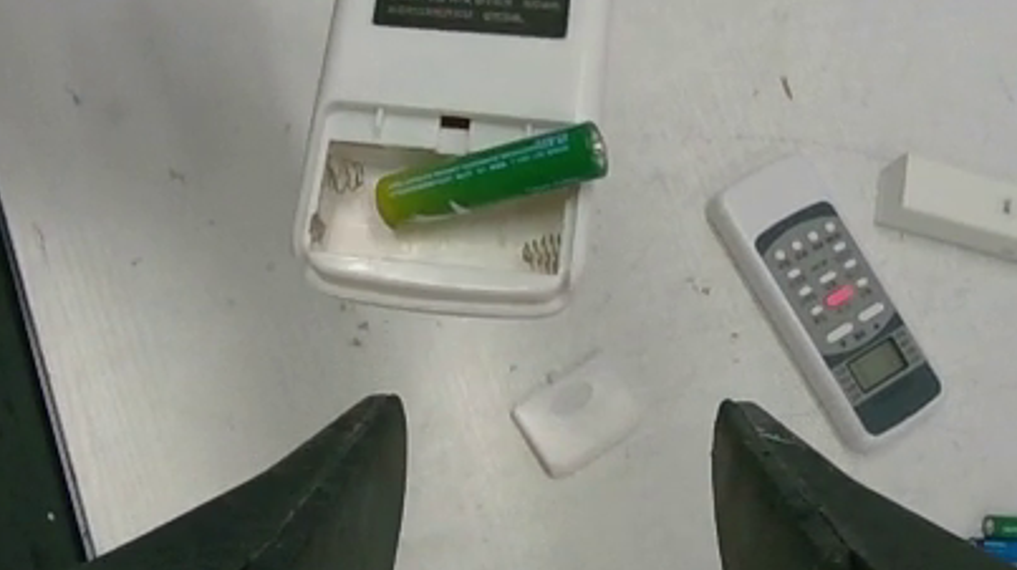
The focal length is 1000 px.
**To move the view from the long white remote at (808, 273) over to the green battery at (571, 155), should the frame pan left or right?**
left

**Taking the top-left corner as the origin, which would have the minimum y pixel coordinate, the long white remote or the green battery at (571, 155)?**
the green battery

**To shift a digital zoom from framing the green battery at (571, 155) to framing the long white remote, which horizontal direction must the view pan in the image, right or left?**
right

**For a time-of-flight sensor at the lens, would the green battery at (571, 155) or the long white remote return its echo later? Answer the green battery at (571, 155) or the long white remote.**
the long white remote

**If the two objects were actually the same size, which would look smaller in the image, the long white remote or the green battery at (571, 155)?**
the long white remote

